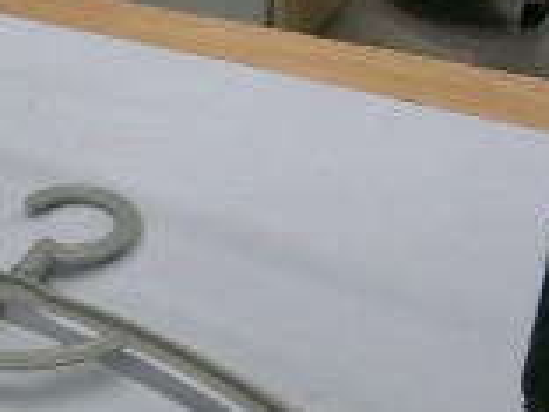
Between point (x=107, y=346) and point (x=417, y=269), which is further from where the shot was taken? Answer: point (x=417, y=269)
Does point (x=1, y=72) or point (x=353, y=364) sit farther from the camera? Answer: point (x=1, y=72)
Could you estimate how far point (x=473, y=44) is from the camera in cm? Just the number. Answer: 180.1
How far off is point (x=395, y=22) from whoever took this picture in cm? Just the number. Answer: 188.7
